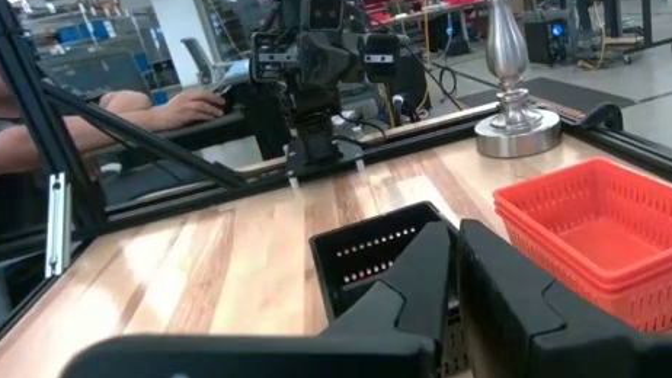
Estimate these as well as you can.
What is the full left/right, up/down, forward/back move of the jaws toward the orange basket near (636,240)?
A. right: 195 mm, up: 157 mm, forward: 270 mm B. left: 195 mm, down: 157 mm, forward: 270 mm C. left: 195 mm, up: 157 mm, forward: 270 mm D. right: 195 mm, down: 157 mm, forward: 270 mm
D
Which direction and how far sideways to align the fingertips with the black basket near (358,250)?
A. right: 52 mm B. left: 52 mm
B
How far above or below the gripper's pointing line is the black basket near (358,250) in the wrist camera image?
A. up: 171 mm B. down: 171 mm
B
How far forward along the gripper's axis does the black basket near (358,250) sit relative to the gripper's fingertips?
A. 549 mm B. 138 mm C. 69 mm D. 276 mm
D
